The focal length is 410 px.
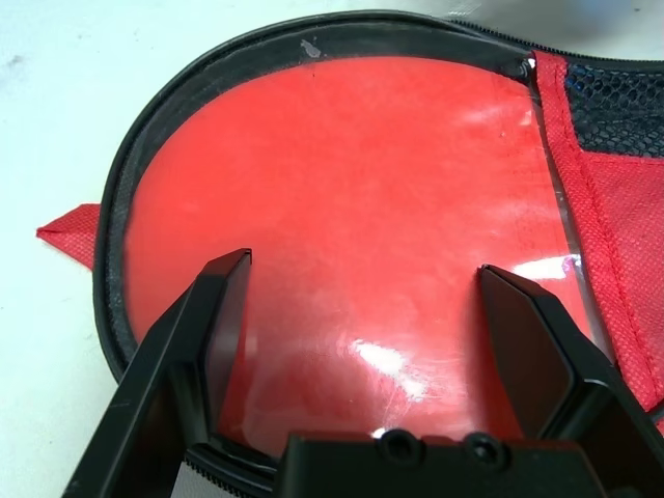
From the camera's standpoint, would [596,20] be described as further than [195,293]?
Yes

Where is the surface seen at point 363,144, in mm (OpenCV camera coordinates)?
(11, -38, 145)

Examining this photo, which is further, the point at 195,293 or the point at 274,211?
the point at 274,211

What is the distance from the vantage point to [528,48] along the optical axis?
0.508 feet

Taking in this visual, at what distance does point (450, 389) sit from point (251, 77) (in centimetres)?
13.1

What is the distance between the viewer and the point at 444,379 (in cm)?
11.5

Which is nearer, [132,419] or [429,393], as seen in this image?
[132,419]

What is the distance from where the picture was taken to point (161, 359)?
78mm

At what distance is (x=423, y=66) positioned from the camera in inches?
6.21

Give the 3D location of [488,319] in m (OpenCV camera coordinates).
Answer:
(0.045, 0.020, 0.119)

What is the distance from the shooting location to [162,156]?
145 mm

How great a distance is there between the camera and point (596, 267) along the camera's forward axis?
0.130 m

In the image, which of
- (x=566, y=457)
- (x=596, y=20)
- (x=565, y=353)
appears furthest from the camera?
(x=596, y=20)

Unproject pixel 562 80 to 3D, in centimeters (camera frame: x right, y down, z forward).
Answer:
(8.8, -6.5, 15.5)

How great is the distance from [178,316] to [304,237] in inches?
2.09

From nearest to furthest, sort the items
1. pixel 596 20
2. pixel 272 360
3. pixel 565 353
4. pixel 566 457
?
pixel 566 457 < pixel 565 353 < pixel 272 360 < pixel 596 20

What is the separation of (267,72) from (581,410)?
0.484 feet

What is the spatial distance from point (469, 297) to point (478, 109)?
0.073 metres

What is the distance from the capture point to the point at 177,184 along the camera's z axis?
0.462ft

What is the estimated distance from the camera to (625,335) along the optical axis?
12.3 cm

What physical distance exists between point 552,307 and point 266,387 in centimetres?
7.7

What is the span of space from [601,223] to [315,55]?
12.0 cm

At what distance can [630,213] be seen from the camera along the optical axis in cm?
13.9
